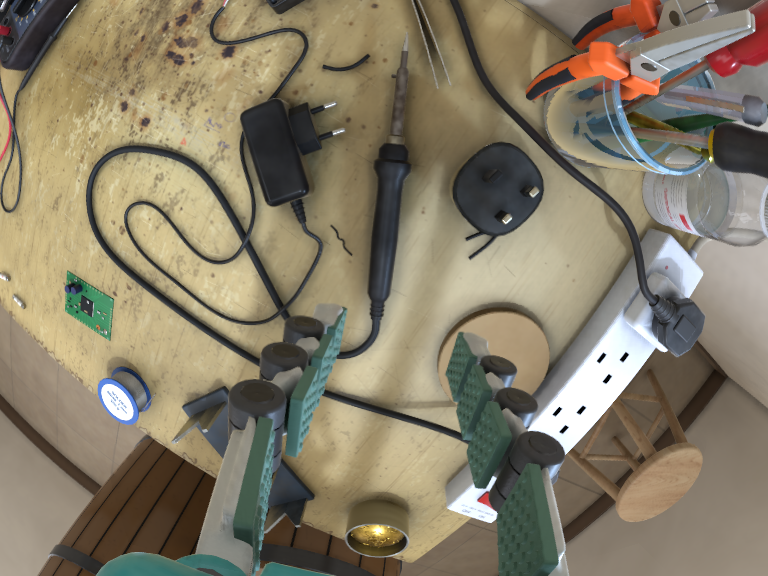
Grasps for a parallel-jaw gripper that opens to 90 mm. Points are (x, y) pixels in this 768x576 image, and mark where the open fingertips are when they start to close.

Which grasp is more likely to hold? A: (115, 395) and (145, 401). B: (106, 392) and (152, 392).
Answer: B

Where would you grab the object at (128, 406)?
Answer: [[105, 363], [151, 419]]

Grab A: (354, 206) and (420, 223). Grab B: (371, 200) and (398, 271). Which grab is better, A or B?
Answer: A

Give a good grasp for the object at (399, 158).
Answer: [[358, 204], [417, 217]]

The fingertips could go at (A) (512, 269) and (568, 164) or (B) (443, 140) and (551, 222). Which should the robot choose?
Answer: B

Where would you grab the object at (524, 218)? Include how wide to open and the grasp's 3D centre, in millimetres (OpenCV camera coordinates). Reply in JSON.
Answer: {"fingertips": [[485, 250], [504, 125]], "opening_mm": 79, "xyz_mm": [68, -61, 219]}

